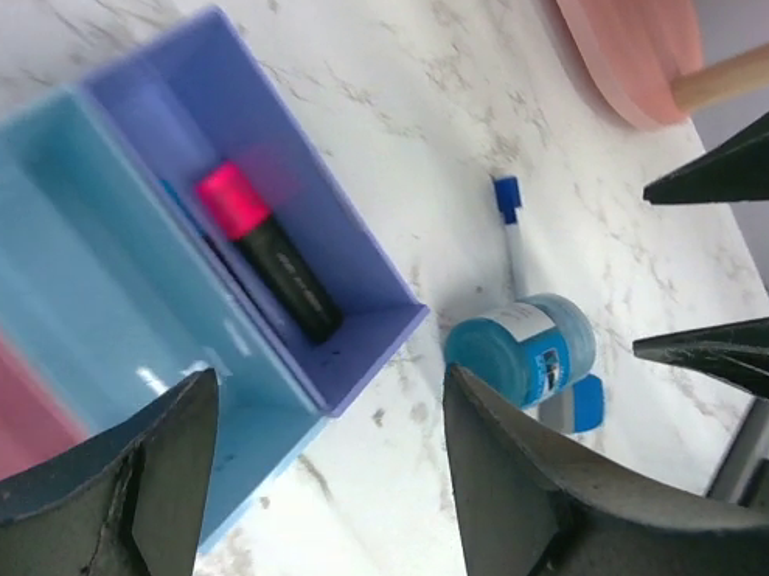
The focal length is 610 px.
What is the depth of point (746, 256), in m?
0.626
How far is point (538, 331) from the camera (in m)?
0.359
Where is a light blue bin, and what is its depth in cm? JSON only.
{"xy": [38, 215], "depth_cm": 27.3}
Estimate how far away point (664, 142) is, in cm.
55.7
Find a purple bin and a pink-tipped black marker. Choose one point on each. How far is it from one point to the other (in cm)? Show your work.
Purple bin: pixel (190, 101), depth ≈ 30.5 cm
Pink-tipped black marker: pixel (227, 194), depth ≈ 31.0 cm
Offset across the image ≈ 4.9 cm
Depth offset = 31.0 - 30.5 = 0.5 cm
Distance = sqrt(offset across the image^2 + depth offset^2) = sqrt(4.9^2 + 0.5^2) = 4.9 cm
